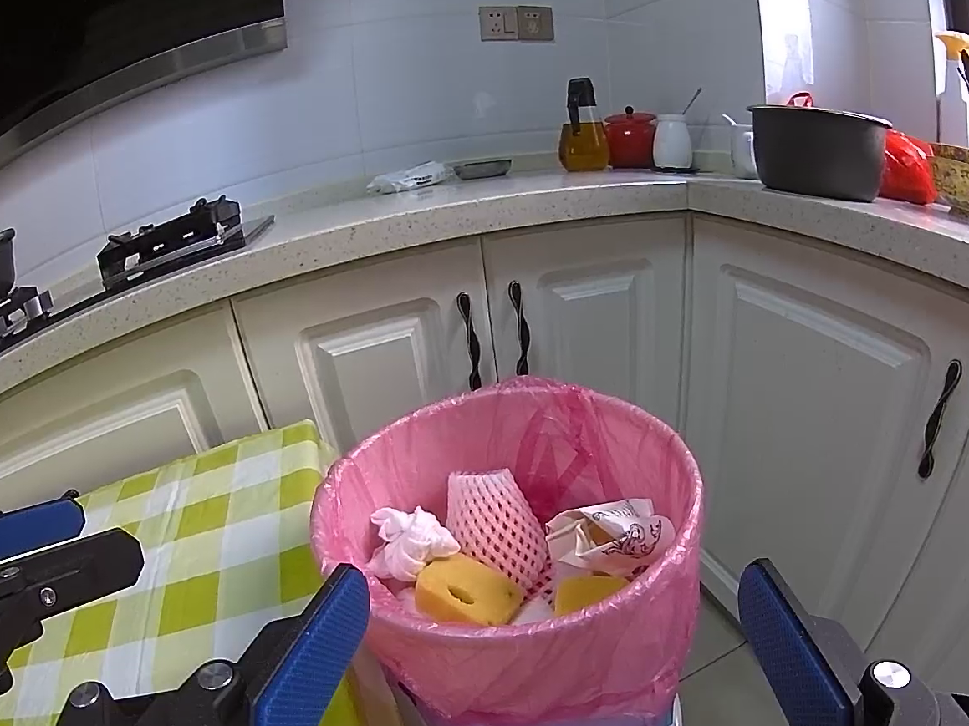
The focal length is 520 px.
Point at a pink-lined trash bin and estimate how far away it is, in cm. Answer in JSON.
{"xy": [587, 683], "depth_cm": 23.9}
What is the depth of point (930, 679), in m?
0.449
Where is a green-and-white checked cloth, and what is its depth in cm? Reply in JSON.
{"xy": [216, 521], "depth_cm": 39.1}
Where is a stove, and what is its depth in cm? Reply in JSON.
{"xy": [211, 231], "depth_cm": 56.5}
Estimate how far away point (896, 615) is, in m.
0.499
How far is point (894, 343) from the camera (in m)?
0.434
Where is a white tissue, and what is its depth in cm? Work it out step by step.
Pixel: (415, 536)
Endpoints: (384, 543), (459, 547)
Apparent size = √((459 − 384)² + (547 − 543)²) = 75 px
Real size ≈ 5.4 cm
Distance from the camera = focal length × real size / apparent size = 520 × 5.4 / 75 = 37.4 cm
